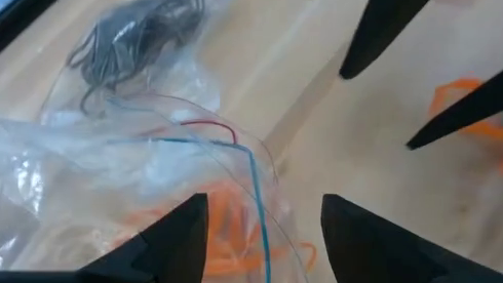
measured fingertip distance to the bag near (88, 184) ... 14 cm
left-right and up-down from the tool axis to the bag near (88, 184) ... 10 cm left, then 4 cm down
